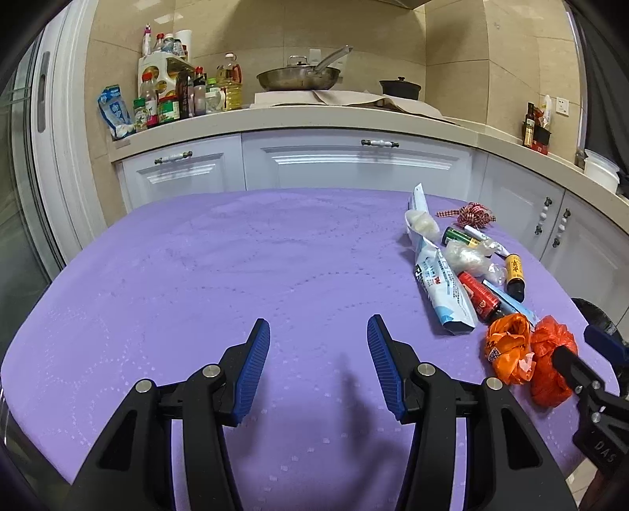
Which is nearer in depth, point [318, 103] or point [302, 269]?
point [302, 269]
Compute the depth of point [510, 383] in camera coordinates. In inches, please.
4.6
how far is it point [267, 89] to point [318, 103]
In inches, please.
9.8
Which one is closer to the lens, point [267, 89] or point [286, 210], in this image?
point [286, 210]
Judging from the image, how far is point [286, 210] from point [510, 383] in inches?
14.1
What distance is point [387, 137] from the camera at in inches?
24.7
